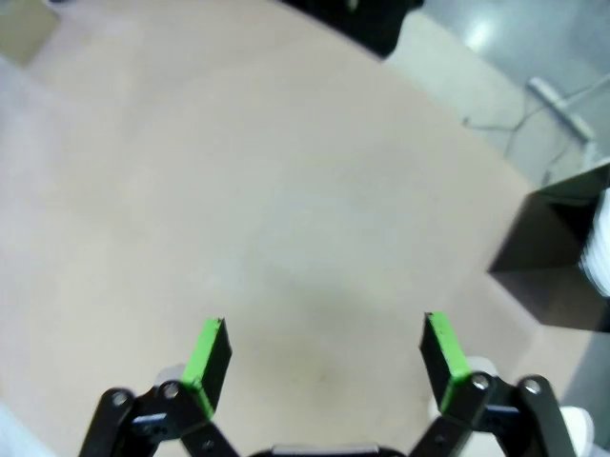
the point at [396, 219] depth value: 13.1 in
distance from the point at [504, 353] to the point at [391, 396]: 5.5 in
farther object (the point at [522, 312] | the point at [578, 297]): the point at [522, 312]
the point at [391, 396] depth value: 12.4 in
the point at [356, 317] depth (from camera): 12.6 in
